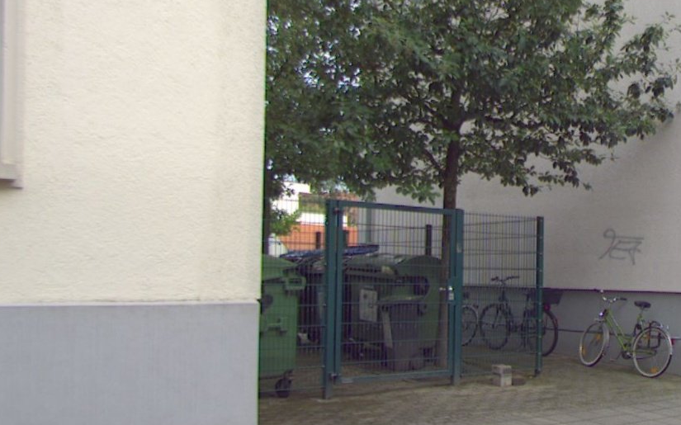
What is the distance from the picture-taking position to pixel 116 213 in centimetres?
577

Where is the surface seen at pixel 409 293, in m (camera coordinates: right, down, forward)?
(0.94, 1.03, 10.87)

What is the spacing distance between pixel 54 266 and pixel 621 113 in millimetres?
7257

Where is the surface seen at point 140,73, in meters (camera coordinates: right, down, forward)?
(-1.27, -0.87, 5.93)

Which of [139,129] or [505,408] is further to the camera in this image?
[505,408]

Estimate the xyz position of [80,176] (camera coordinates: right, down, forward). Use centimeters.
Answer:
(-159, -20, 568)

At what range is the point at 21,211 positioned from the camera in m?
5.53

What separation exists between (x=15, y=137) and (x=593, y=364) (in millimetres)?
8071

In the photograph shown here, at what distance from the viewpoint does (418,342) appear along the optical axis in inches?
432

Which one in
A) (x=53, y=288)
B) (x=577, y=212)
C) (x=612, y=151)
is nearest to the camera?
(x=53, y=288)

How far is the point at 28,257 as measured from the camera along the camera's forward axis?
551 centimetres

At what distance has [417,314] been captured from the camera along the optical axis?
34.1 feet

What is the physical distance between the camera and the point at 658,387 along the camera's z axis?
889 centimetres

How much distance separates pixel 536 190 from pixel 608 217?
1.58 metres

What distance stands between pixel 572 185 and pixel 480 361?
3.12 m

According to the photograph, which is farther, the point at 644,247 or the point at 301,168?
the point at 301,168

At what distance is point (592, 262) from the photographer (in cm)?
1171

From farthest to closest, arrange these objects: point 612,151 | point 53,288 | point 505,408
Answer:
1. point 612,151
2. point 505,408
3. point 53,288

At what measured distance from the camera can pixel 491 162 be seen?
1129cm

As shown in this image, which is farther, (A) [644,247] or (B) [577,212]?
(B) [577,212]

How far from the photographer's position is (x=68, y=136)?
5672mm

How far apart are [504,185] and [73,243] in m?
9.05

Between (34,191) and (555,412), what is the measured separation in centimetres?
469
